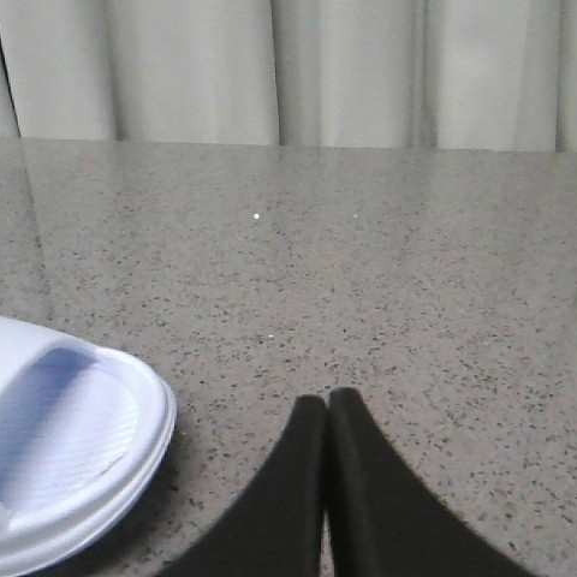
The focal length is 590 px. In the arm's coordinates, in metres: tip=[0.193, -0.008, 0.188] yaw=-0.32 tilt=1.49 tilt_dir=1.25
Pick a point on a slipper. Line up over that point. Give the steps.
Slipper: pixel (55, 421)
Going straight down, the gripper lands: below the picture
Error right in the picture ≈ -0.092 m
Error up in the picture ≈ 0.072 m
Picture right, in the arm's axes = (cos(yaw), sin(yaw)) = (cos(-0.32), sin(-0.32)) = (0.949, -0.315)
Picture up, in the arm's axes = (-sin(yaw), cos(yaw)) = (0.315, 0.949)
Move = error right × picture right + error up × picture up = -0.092 × (0.949, -0.315) + 0.072 × (0.315, 0.949) = (-0.065, 0.097) m
New position = tip + move = (0.193, -0.008) + (-0.065, 0.097) = (0.128, 0.089) m
Distance to move = √((-0.065)² + 0.097²) = 0.117 m
Lined up before moving (within 0.02 m)? 0.117 ≥ 0.02, so no
